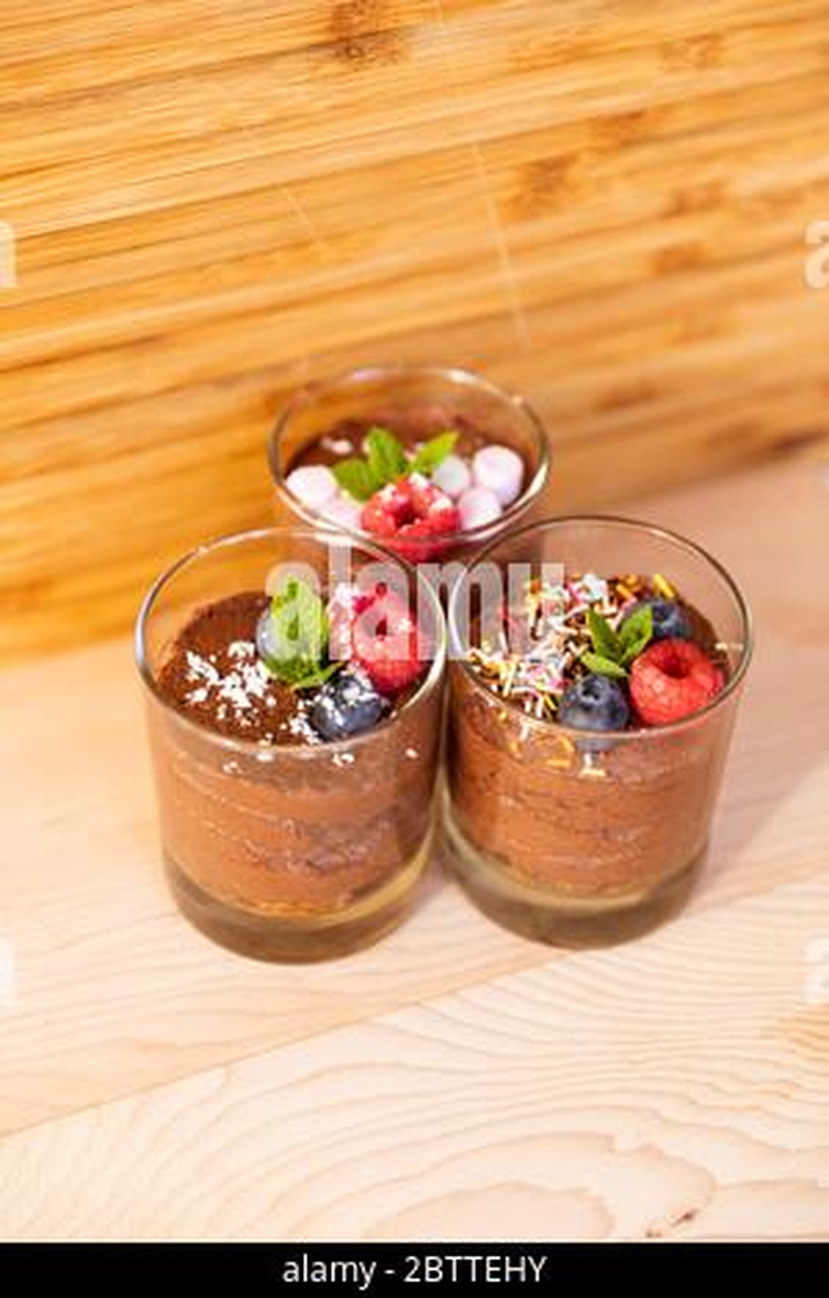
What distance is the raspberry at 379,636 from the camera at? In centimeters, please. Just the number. 70
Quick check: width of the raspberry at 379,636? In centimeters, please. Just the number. 2
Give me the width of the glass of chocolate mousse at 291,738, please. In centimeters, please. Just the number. 7
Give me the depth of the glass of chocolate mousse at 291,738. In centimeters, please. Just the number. 69
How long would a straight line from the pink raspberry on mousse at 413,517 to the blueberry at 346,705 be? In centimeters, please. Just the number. 8
